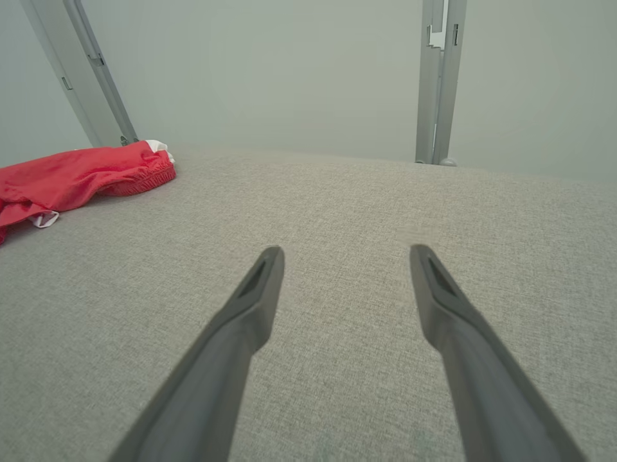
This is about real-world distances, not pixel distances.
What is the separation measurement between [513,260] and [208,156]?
1.477ft

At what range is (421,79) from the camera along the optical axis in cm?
62.0

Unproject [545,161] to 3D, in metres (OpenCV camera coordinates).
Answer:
(0.478, -0.141, 0.595)

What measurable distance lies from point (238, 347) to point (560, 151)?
735 mm

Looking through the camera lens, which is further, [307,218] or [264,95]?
[264,95]

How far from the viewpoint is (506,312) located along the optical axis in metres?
0.19

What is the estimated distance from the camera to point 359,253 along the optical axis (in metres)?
0.26

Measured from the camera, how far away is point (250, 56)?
0.77 meters

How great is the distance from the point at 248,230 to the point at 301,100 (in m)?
0.56

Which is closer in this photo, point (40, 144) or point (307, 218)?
point (307, 218)

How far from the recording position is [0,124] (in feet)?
2.83

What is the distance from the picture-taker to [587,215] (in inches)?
10.55

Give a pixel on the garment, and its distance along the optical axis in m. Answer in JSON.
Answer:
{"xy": [56, 186], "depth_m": 0.420}

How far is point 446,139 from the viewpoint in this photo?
670mm

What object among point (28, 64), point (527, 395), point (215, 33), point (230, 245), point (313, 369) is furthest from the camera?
point (28, 64)

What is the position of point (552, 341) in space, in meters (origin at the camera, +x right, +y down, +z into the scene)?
(0.145, 0.066, 0.175)

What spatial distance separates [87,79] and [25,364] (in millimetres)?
1054

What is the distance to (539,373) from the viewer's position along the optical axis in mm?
162
